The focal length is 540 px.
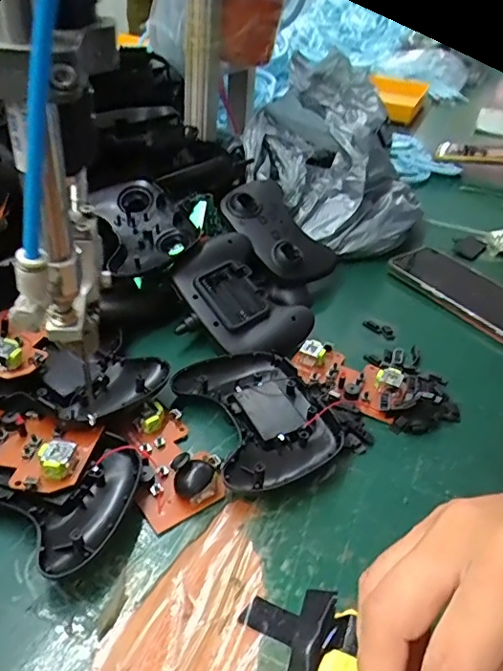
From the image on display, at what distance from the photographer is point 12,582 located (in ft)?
0.927

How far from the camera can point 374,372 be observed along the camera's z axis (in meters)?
0.437

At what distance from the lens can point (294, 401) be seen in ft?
1.300

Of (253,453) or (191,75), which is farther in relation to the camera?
(191,75)

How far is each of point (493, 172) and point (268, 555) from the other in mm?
684

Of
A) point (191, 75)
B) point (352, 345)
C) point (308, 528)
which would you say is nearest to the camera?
point (308, 528)

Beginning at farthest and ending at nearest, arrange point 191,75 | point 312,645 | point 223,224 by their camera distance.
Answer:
point 191,75 > point 223,224 > point 312,645

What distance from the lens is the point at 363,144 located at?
0.569 metres

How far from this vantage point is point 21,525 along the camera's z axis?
30.6 cm

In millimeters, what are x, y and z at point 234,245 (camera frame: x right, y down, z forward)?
(-15, -80, 476)

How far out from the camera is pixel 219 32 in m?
0.589

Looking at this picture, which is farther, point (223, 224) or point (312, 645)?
point (223, 224)

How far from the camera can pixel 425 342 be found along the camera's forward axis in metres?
0.523

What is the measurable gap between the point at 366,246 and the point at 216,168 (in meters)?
0.178

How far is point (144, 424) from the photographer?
14.36 inches

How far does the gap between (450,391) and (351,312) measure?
12.8 centimetres

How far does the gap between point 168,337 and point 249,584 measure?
0.752ft

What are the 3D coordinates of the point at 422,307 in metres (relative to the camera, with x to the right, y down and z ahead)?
(0.172, -0.029, 0.542)

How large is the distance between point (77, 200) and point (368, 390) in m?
0.274

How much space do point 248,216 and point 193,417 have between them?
0.680 feet

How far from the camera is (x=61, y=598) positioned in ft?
0.911

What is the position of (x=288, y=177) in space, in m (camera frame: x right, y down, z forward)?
(0.040, -0.172, 0.584)
